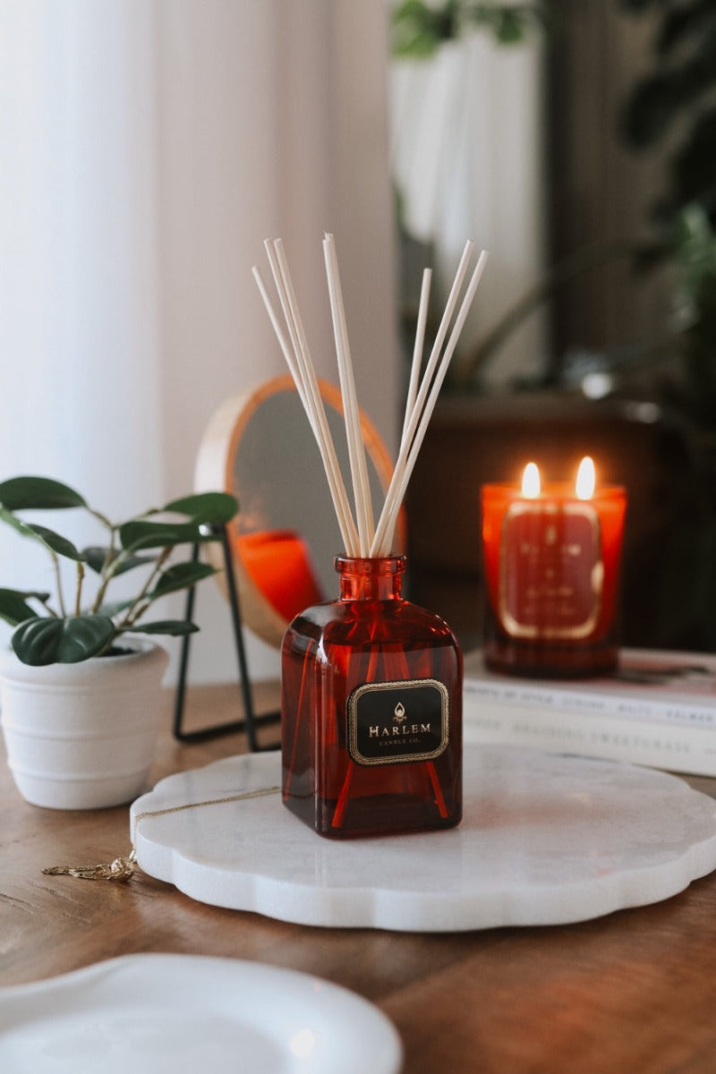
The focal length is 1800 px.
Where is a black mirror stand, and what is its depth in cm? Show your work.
Position in the image: (242, 667)
Endpoints: (213, 527), (225, 734)
Size in pixels = √((225 - 213)² + (734 - 527)²) = 207 px
Physical size ≈ 10.6 cm
Depth = focal length × physical size / size in pixels = 1800 × 10.6 / 207 = 92.2 cm
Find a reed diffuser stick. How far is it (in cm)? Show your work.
Position in the image: (353, 418)
Endpoints: (327, 234), (375, 557)
Size in pixels = √((375 - 327)² + (557 - 234)²) = 327 px
Physical size ≈ 13.4 cm
Depth = focal length × physical size / size in pixels = 1800 × 13.4 / 327 = 73.8 cm
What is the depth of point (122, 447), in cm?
104.0
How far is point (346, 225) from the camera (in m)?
1.182
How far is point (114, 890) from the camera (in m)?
0.717
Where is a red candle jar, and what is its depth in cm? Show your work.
Position in the image: (550, 578)
Endpoints: (549, 675), (555, 483)
Size in pixels = √((555 - 549)² + (675 - 483)²) = 192 px
Physical size ≈ 9.7 cm
Depth = focal length × physical size / size in pixels = 1800 × 9.7 / 192 = 90.9 cm
